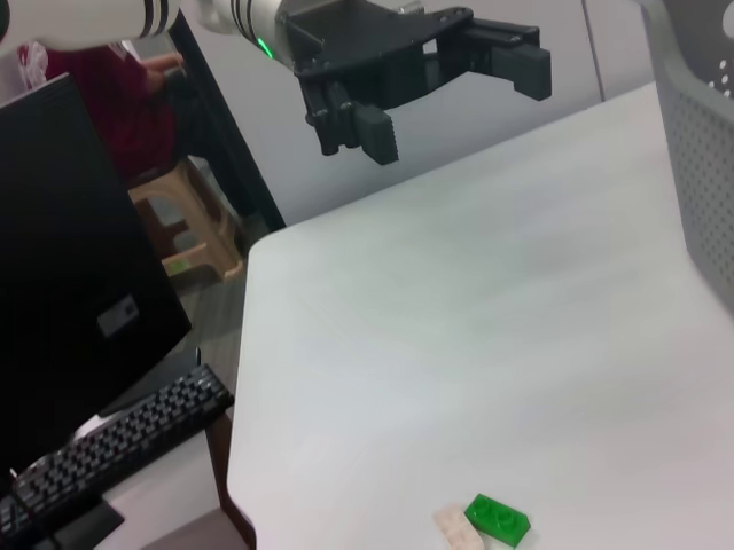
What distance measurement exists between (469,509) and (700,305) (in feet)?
0.66

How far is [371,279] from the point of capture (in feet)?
2.05

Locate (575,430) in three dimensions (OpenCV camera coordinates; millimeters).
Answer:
(115, 87, 400)

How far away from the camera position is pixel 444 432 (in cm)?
43.6

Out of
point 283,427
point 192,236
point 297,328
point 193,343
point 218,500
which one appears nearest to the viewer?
point 283,427

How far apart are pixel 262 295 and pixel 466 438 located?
31.0 cm

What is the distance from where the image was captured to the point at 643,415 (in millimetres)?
391

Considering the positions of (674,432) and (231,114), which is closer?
(674,432)

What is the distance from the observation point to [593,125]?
0.71 meters

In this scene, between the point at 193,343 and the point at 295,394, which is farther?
the point at 193,343

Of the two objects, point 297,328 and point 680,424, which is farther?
point 297,328

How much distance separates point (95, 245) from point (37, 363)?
136 mm

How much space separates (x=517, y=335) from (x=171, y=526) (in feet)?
1.54

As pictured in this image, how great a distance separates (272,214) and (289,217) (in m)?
0.03

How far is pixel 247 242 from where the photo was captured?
249.5cm

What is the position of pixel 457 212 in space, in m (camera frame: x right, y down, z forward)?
(0.080, -0.064, 0.668)

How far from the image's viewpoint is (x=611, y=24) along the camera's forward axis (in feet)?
2.38

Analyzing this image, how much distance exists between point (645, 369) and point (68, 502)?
0.68m

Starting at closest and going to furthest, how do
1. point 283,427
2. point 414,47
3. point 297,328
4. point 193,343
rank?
1. point 414,47
2. point 283,427
3. point 297,328
4. point 193,343

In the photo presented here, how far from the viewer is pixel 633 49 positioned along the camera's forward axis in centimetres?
73.9

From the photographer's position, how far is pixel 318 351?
0.56 metres

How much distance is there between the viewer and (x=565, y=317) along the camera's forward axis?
0.48m

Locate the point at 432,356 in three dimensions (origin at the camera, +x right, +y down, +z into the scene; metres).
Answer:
(0.043, 0.056, 0.502)
